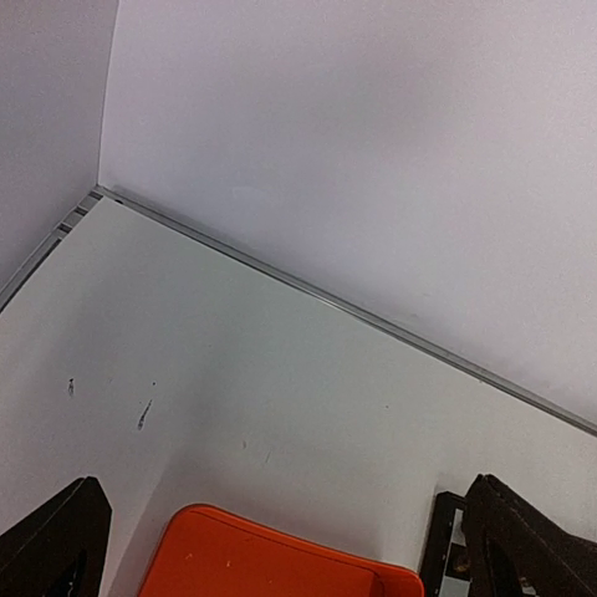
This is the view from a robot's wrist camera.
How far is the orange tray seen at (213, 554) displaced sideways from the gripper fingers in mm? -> Around 52 mm left.
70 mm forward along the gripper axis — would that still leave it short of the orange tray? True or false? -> True
